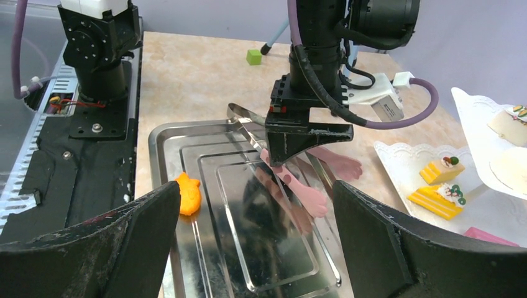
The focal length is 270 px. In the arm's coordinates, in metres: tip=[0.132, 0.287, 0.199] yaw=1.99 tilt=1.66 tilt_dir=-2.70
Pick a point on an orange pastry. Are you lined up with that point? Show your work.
Orange pastry: pixel (189, 184)
Spot straight below the gripper: (216, 296)
Offset right in the image ~ -0.052 m
Offset up in the image ~ 0.123 m
Image right, in the arm's axes = (cos(yaw), sin(yaw)) = (cos(1.99), sin(1.99)) = (-0.407, 0.913)
Image up, in the arm's axes = (-sin(yaw), cos(yaw)) = (-0.913, -0.407)
Move = offset right * image right + offset up * image up = -0.052 * (-0.407, 0.913) + 0.123 * (-0.913, -0.407) = (-0.091, -0.098) m
Goal = tip + move = (0.132, 0.287) + (-0.091, -0.098) = (0.041, 0.189) m
Length of the move = sqrt((-0.091)**2 + (-0.098)**2) = 0.134 m
Lined up (within 0.02 m)? 0.134 >= 0.02, so no
